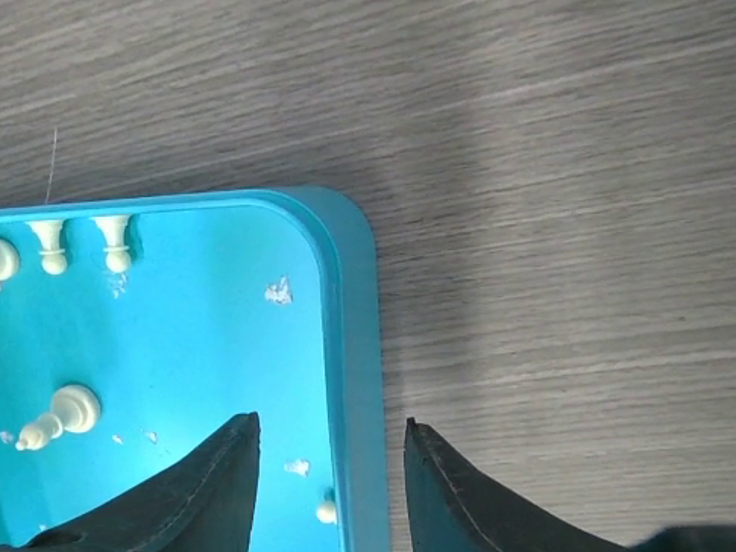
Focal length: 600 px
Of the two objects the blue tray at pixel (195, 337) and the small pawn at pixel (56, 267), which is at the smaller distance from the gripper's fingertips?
The blue tray
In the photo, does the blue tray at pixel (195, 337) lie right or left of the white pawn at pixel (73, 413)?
Right
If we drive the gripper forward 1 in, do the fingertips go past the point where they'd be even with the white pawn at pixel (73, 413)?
No
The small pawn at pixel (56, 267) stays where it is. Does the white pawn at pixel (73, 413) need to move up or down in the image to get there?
Up
